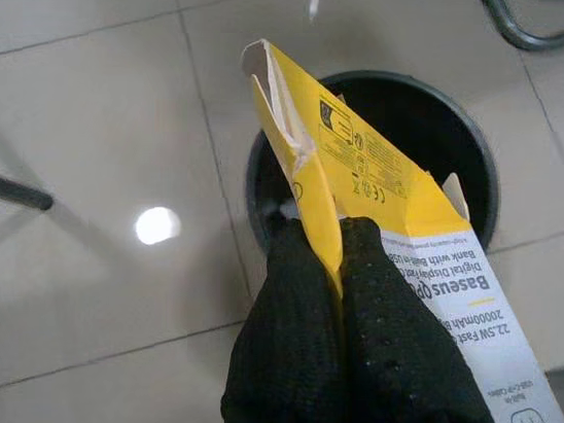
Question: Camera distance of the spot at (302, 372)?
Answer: 56 mm

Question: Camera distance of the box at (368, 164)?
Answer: 145 mm

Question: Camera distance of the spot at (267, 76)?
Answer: 112 mm

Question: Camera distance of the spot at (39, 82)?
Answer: 737 mm

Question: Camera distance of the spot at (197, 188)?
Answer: 695 mm

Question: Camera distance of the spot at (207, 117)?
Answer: 717 mm

